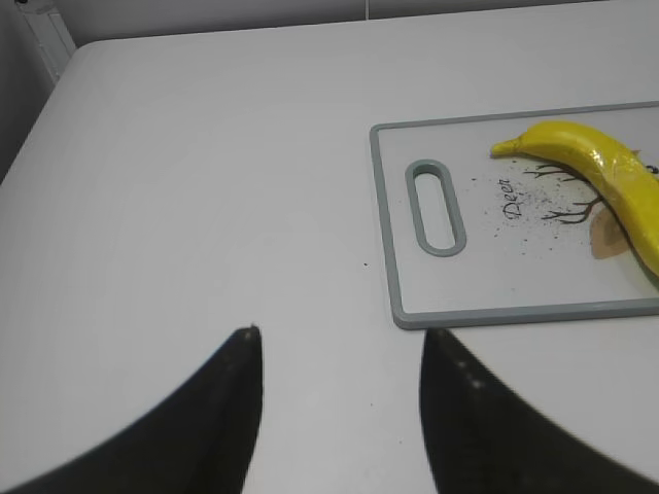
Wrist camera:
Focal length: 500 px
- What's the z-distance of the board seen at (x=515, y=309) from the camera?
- 14.6 in
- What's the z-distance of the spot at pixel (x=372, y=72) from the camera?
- 22.6 in
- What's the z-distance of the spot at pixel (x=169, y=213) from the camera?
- 18.2 in
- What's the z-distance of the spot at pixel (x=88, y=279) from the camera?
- 16.6 in
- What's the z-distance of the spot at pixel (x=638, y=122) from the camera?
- 19.2 in
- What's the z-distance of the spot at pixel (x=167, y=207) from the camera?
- 18.4 in
